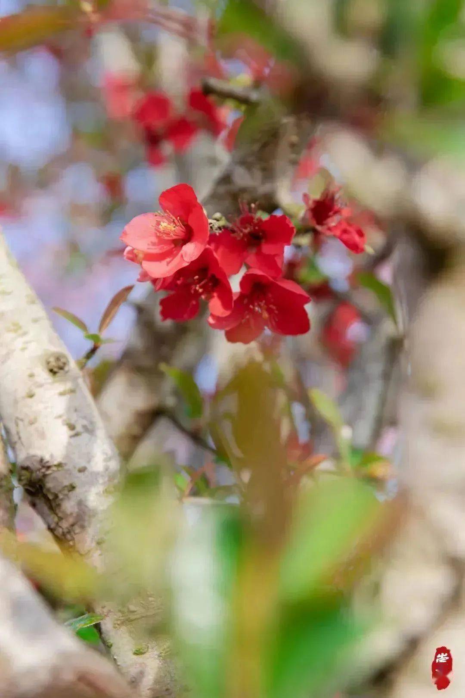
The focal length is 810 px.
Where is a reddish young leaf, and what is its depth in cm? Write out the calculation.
Position in the image: (113, 307)
Endpoints: (98, 331), (132, 284)
Apparent size = √((132 − 98)² + (331 − 284)²) = 58 px
Physical size ≈ 2.6 cm
Distance from the camera = focal length × physical size ÷ apparent size = 810 × 2.6 ÷ 58 = 36.3 cm
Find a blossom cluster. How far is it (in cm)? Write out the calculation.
Position in the image: (213, 266)
Endpoints: (132, 220), (308, 319)
Apparent size = √((308 − 132)² + (319 − 220)²) = 202 px
Physical size ≈ 7.6 cm
Distance from the camera = focal length × physical size ÷ apparent size = 810 × 7.6 ÷ 202 = 30.5 cm
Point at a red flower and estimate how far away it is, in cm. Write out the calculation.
Position in the image: (264, 308)
Endpoints: (208, 322), (309, 298)
Apparent size = √((309 − 208)² + (322 − 298)²) = 104 px
Physical size ≈ 4.0 cm
Distance from the camera = focal length × physical size ÷ apparent size = 810 × 4.0 ÷ 104 = 31.2 cm
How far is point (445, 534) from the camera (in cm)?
24.1
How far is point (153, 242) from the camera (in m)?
0.30
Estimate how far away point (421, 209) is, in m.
0.26
